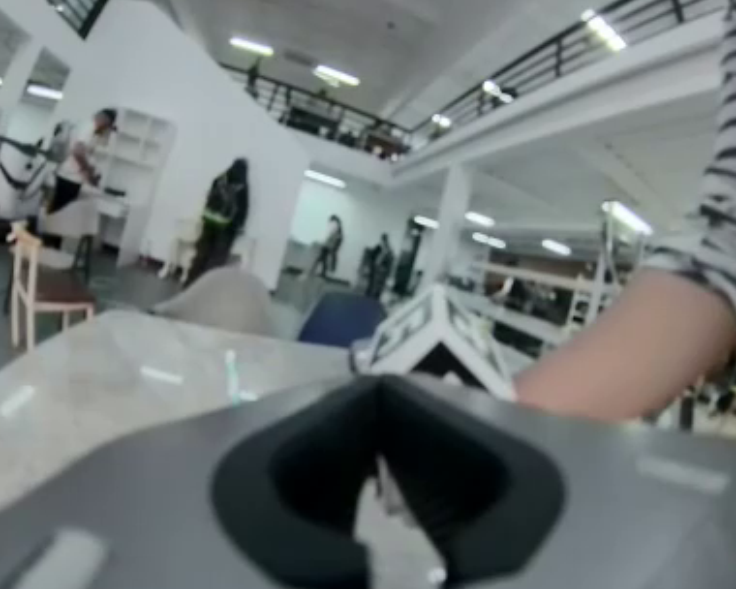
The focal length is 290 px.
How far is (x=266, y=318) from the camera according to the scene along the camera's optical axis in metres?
1.085

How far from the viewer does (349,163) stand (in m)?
5.028

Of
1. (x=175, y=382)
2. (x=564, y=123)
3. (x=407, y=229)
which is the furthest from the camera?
(x=407, y=229)

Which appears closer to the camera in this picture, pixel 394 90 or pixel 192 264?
pixel 192 264

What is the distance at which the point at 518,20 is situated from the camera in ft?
9.233

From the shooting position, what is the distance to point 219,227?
2.886 metres

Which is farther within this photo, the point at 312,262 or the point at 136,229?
the point at 312,262

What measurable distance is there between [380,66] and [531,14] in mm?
4135

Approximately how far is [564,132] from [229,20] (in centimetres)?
806.4

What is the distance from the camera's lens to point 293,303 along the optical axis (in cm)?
404.0

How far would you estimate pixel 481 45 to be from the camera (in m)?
3.500

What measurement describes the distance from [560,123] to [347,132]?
4432mm

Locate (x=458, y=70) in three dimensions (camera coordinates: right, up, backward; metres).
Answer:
(1.856, 4.457, -4.641)

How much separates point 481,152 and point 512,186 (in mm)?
1472

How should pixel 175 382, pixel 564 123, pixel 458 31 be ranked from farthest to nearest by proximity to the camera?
pixel 458 31 > pixel 564 123 > pixel 175 382

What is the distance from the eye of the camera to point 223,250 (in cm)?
300.7

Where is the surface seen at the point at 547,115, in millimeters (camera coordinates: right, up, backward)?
(1526, 1440, -1902)

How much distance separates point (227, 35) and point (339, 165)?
18.146 feet

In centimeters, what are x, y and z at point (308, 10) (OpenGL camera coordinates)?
(-134.7, 598.3, -436.2)

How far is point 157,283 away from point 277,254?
1.527m

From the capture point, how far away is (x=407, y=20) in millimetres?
4219

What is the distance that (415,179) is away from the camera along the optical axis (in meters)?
4.344

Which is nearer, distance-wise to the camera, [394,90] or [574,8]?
[574,8]
